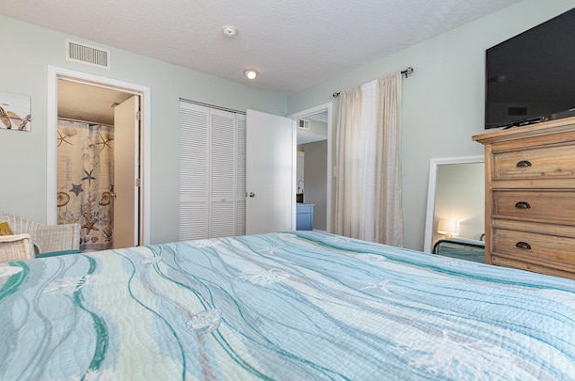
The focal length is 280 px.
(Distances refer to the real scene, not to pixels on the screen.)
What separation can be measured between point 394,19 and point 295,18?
86 cm

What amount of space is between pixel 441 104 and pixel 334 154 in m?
1.39

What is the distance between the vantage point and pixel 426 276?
3.25ft

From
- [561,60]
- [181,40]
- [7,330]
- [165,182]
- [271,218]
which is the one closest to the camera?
[7,330]

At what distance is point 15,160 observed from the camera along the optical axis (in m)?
2.43

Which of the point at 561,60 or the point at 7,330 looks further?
the point at 561,60

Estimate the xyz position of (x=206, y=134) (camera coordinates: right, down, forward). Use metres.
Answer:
(-1.06, -0.73, 3.65)

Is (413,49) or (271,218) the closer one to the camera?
(413,49)

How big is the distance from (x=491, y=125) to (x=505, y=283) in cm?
167

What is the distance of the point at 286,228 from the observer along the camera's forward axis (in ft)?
13.9

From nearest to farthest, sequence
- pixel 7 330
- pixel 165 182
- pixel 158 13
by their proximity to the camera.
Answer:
pixel 7 330 < pixel 158 13 < pixel 165 182

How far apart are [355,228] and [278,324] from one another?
9.06ft

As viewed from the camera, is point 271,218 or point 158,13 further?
point 271,218

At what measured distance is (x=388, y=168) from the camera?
298 cm

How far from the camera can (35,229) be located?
91.6 inches

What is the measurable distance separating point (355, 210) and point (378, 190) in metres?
0.37

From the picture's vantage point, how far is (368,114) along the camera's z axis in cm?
322

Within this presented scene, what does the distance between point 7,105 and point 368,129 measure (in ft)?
11.3

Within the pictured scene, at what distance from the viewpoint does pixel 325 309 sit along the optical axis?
2.34 feet

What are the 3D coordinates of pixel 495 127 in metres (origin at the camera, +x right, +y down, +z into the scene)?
(1.54, -0.47, 2.11)

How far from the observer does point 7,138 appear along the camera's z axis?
2400 millimetres

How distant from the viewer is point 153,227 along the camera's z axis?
3.19 meters

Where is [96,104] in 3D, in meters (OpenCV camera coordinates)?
(-2.88, -1.29, 4.19)
